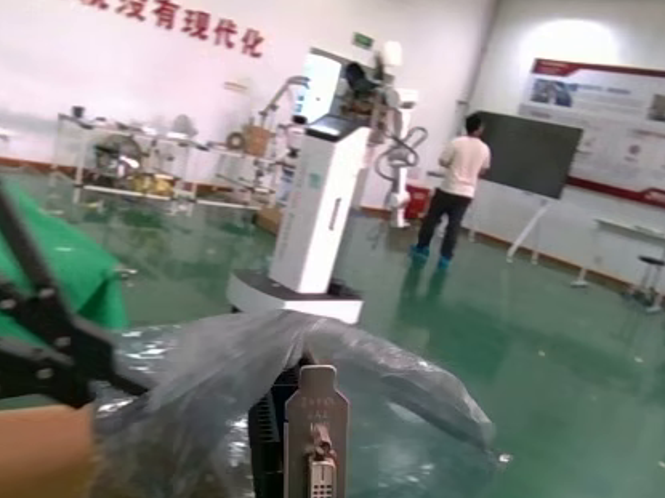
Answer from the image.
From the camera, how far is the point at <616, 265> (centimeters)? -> 649.0
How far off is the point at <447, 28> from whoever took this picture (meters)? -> 7.544
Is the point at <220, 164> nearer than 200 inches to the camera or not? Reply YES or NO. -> NO
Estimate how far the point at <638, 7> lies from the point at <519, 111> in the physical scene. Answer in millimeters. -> 1432
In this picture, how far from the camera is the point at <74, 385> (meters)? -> 0.261
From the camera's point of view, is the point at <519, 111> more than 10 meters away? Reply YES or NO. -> NO
